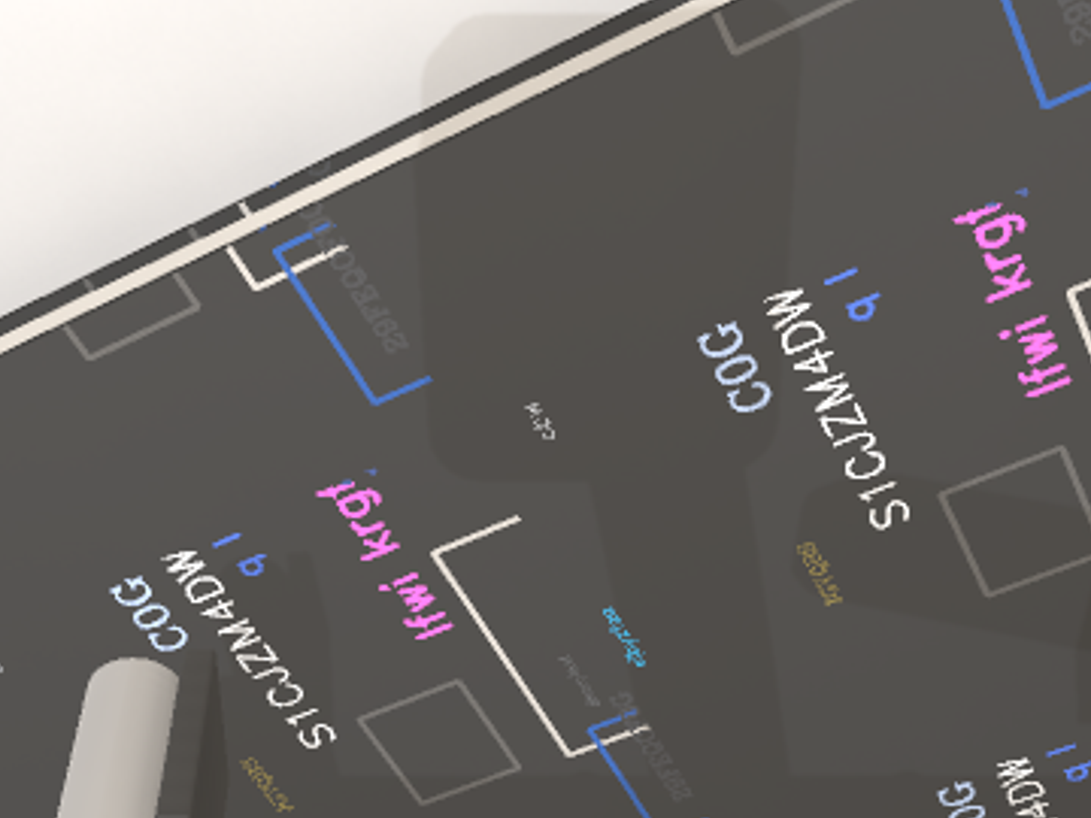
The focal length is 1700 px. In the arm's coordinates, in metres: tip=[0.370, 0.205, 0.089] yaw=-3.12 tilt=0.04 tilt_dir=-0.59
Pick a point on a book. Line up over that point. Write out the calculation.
Book: pixel (625, 525)
Where the gripper would land: (684, 427)
Error right in the image ≈ -0.005 m
Error up in the image ≈ -0.012 m
Image right, in the arm's axes = (cos(yaw), sin(yaw)) = (cos(-3.12), sin(-3.12)) = (-1.000, -0.022)
Image up, in the arm's axes = (-sin(yaw), cos(yaw)) = (0.022, -1.000)
Move = error right × image right + error up × image up = -0.005 × (-1.000, -0.022) + (-0.012) × (0.022, -1.000) = (0.005, 0.012) m
New position = tip + move = (0.370, 0.205) + (0.005, 0.012) = (0.375, 0.217) m
Distance to move = √(0.005² + 0.012²) = 0.013 m
Lined up to begin with (within 0.02 m)? 0.013 < 0.02, so yes
